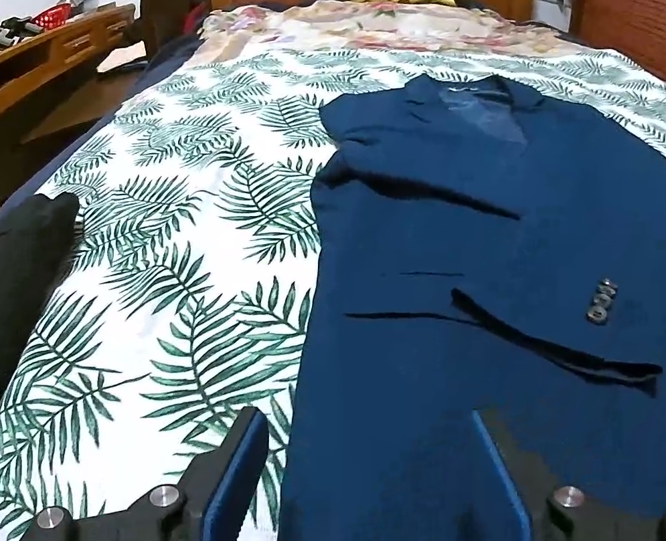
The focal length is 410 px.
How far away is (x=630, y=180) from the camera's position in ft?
1.185

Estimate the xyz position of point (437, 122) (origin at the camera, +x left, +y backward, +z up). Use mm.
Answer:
(-126, -484, 188)

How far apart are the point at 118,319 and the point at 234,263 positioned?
94 mm

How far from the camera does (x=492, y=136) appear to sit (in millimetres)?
451

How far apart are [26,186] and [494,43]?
119.9 centimetres

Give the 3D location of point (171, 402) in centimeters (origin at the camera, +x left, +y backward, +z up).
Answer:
(8.3, -19.2, -6.5)

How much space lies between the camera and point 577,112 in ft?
1.671

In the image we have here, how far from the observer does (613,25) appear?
1.057m

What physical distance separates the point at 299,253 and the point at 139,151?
33.5cm

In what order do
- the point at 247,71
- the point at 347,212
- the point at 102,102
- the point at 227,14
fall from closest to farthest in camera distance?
1. the point at 347,212
2. the point at 247,71
3. the point at 102,102
4. the point at 227,14

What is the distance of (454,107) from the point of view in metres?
0.532

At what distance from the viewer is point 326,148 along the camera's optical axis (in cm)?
44.5

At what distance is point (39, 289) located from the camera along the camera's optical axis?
10.41 inches

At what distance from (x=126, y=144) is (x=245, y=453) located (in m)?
0.569

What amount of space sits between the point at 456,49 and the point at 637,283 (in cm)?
89.8

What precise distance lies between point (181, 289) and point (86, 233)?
163 millimetres

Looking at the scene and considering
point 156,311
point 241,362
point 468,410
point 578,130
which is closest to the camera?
point 468,410

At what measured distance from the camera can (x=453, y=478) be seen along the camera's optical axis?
14.6 centimetres

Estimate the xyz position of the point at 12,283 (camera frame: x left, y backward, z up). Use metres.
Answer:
(0.239, -0.239, -0.002)

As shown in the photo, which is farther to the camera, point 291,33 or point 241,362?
point 291,33

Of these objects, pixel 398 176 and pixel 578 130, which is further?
pixel 578 130

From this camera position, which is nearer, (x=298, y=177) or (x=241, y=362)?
(x=241, y=362)

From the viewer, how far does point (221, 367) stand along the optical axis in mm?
212
